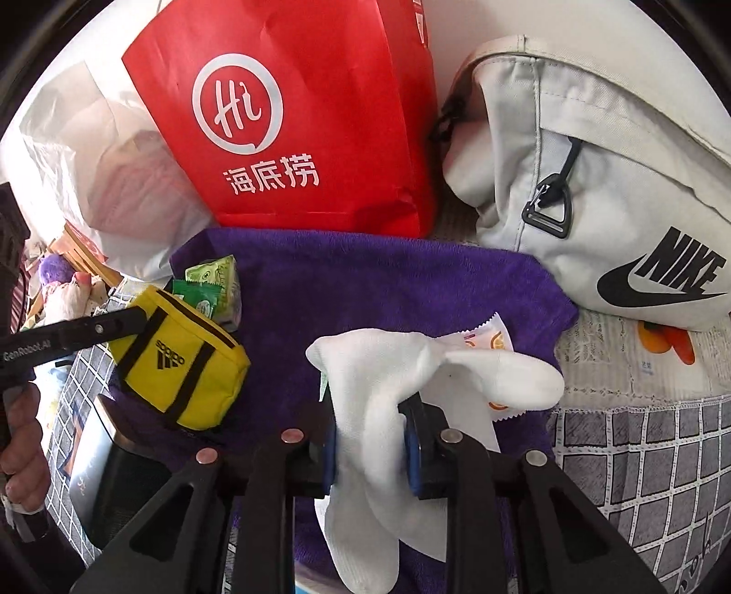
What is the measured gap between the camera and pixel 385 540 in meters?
0.07

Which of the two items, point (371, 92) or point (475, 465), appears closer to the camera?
point (475, 465)

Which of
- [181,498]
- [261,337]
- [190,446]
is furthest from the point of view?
[261,337]

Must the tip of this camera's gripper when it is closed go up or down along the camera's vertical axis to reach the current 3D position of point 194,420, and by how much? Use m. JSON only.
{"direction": "down", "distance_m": 0.032}

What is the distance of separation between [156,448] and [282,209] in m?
0.21

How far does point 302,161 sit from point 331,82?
64 millimetres

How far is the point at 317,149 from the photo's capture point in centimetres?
16.2

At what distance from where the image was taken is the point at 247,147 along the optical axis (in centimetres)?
17.0

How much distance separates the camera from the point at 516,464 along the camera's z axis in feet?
0.21

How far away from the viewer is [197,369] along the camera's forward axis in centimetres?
15.2

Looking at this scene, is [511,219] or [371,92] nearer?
[371,92]

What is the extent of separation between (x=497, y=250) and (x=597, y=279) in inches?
3.00

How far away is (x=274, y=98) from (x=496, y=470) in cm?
21.4

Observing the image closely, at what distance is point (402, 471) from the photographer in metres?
0.08

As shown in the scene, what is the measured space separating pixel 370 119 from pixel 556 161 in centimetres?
11.4

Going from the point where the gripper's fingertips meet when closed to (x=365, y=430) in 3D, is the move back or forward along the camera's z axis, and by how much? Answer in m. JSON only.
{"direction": "back", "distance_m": 0.046}

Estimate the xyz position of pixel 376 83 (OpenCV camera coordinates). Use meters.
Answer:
(0.003, -0.125, 0.117)

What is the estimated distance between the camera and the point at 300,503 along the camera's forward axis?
13.2 centimetres

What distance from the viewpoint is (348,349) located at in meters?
0.10

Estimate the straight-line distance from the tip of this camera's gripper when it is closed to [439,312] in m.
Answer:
0.08

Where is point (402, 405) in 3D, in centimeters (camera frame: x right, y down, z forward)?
(1.0, 3.2, 9.0)

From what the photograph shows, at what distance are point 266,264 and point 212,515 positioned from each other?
235 millimetres

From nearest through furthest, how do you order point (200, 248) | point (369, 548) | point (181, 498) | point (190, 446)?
1. point (181, 498)
2. point (369, 548)
3. point (190, 446)
4. point (200, 248)

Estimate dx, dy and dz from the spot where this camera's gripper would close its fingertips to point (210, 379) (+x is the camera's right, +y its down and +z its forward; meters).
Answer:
(-0.103, 0.007, 0.025)

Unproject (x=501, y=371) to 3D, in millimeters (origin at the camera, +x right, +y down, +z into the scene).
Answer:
(47, 22, 92)

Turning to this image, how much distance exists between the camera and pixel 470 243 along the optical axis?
22.9 cm

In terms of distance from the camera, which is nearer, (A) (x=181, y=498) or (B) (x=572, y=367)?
(A) (x=181, y=498)
